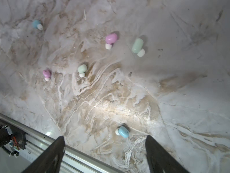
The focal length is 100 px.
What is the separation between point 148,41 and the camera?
16.4 centimetres

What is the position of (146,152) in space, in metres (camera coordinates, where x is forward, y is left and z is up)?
(0.095, -0.029, -0.058)

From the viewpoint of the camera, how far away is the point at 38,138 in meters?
0.31

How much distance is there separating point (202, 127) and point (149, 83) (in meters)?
0.10

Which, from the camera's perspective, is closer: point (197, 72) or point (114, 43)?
point (197, 72)

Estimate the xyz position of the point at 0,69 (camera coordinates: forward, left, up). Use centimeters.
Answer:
(32.4, 44.2, 6.0)

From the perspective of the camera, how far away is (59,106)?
0.25 m

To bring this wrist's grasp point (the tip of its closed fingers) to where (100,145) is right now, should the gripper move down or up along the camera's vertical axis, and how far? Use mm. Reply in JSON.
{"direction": "down", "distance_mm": 82}

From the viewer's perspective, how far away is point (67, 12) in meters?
0.20

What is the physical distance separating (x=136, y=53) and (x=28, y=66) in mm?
317

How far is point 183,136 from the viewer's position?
17.1cm

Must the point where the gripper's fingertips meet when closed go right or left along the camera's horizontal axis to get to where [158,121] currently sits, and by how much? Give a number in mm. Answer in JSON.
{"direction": "right", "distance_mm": 86}

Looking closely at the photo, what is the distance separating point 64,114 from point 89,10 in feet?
0.78

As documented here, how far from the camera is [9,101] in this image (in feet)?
1.10

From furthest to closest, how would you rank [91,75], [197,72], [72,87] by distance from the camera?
[72,87] → [91,75] → [197,72]

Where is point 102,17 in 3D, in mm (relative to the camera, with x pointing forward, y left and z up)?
(180, 24, 122)

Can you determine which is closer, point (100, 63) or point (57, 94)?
point (100, 63)

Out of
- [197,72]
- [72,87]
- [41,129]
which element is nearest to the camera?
[197,72]

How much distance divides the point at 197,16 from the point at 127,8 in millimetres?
99

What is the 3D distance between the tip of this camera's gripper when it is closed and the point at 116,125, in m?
0.12

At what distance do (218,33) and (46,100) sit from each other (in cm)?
36.9

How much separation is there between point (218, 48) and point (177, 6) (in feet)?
0.25

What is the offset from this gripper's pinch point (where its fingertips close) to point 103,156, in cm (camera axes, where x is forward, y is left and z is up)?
(13.6, 1.8, -10.7)

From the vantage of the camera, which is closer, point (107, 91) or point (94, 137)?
point (107, 91)

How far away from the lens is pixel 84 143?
0.24 meters

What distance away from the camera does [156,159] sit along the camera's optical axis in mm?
78

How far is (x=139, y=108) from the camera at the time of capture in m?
0.18
